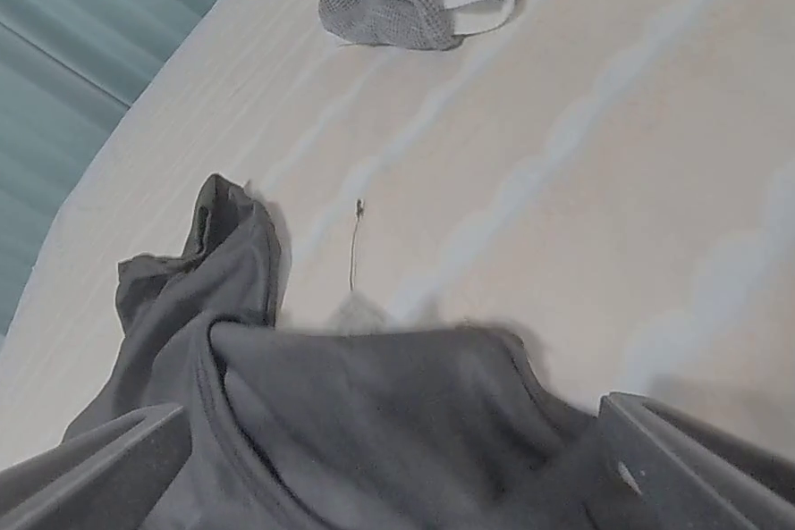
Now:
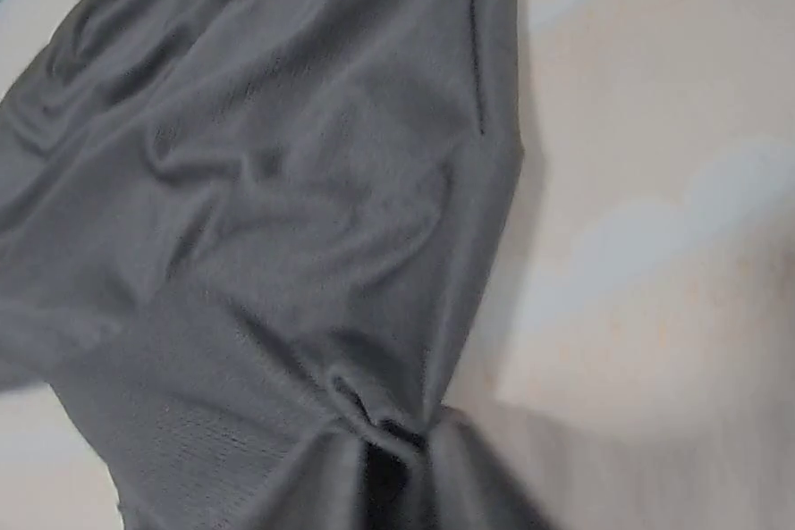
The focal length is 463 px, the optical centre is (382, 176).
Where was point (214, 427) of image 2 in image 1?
out of view
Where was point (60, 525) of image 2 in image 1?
out of view
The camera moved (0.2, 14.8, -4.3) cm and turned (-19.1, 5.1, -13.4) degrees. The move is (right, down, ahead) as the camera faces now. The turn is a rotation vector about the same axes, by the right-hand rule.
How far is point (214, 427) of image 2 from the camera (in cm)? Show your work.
In image 1: out of view, so can't triangulate
Depth by eye ≈ 13.7 cm
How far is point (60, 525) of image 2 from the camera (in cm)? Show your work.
In image 1: out of view, so can't triangulate
Depth by eye ≈ 14.7 cm
